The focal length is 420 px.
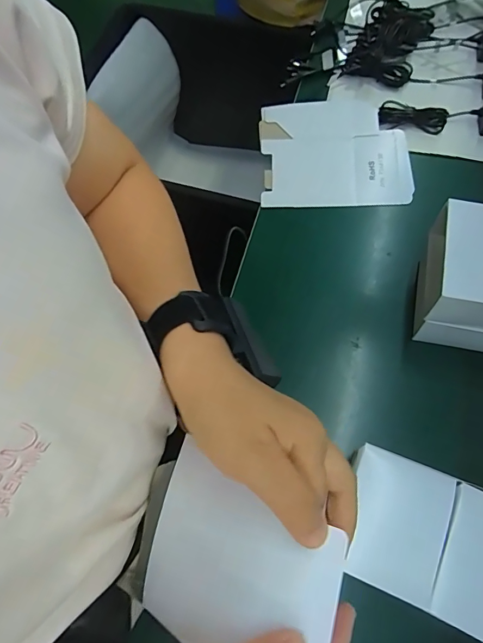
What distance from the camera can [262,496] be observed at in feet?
0.640

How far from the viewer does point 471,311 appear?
1.160 feet

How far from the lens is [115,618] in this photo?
241 millimetres

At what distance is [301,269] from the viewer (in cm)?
50.6

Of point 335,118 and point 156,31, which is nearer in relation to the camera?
point 335,118

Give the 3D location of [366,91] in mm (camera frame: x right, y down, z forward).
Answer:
(179, -327, 574)

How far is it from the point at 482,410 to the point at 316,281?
28.2 cm

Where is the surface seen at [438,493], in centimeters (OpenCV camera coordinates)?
(17.0, 14.6, 34.5)

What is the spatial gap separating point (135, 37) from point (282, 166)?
1.884ft

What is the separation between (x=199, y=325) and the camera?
24.4 centimetres

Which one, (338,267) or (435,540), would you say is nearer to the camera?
(435,540)

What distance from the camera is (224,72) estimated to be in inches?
35.51

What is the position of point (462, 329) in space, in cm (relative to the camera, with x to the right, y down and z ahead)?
(21.7, 0.7, 39.1)

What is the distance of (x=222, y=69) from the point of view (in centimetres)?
90.1

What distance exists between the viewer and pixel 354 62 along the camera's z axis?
57.6 centimetres

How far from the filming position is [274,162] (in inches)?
21.26

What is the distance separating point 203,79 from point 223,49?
78 mm

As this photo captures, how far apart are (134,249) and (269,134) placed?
0.356 m

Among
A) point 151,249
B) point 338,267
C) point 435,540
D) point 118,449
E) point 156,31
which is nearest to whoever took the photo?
point 118,449

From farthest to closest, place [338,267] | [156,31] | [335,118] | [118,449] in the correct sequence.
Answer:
[156,31]
[335,118]
[338,267]
[118,449]

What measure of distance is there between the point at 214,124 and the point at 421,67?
0.529 meters

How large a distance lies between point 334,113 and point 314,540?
53.8cm

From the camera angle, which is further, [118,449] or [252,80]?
[252,80]
